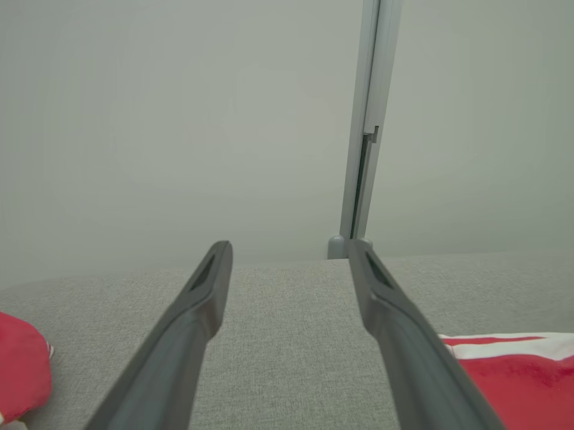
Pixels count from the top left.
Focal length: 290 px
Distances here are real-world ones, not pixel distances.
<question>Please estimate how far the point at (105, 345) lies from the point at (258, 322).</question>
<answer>5.4 in</answer>
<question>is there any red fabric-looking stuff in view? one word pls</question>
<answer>Yes</answer>
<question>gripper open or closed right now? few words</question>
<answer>Open, fingers apart</answer>
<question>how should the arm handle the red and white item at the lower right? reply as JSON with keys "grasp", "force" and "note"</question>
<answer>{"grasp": "pinch a fold or raised edge between the fingertips", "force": "light but firm enough not to slip", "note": "looks like soft cloth, so lift slowly and expect it to droop"}</answer>
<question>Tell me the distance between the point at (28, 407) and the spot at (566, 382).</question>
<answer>14.2 in</answer>
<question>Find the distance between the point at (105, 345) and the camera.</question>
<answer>10.2 in</answer>
